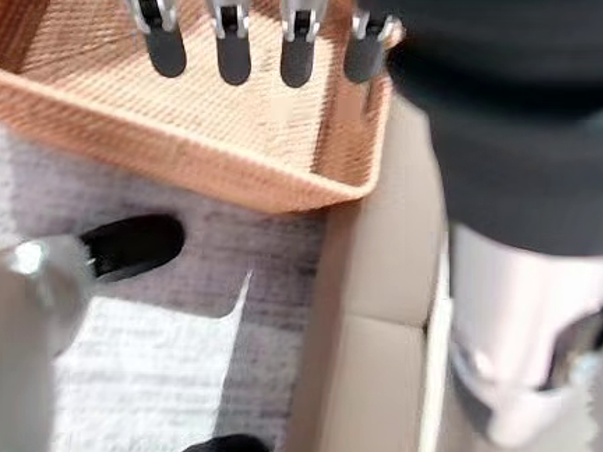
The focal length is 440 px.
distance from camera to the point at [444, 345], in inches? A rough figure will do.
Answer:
about 16 in
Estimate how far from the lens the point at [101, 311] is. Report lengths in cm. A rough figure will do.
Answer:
about 55 cm
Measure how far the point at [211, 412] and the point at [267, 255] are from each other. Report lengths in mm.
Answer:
about 220 mm
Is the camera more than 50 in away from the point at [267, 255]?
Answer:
nope
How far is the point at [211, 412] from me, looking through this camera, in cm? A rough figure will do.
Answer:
about 58 cm
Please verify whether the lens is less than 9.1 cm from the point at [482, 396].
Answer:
nope
